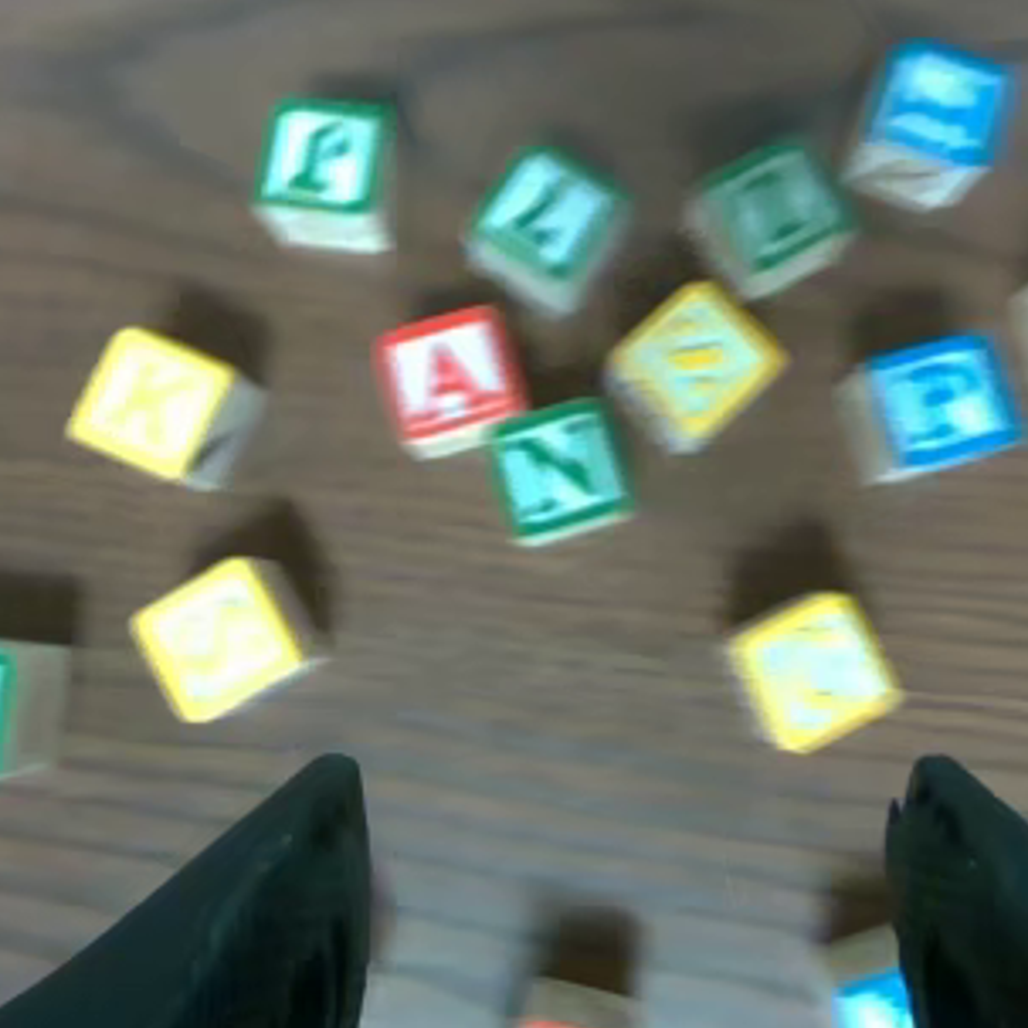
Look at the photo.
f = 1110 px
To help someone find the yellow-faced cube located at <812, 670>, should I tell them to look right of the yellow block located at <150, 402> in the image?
Yes.
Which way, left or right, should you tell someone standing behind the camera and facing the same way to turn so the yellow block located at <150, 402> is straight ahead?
Left.
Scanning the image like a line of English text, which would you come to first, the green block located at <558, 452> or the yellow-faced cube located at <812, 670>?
The green block.
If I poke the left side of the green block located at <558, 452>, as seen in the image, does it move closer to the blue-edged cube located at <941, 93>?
Yes.
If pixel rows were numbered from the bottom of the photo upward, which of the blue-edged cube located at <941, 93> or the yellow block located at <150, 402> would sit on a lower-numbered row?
The yellow block.
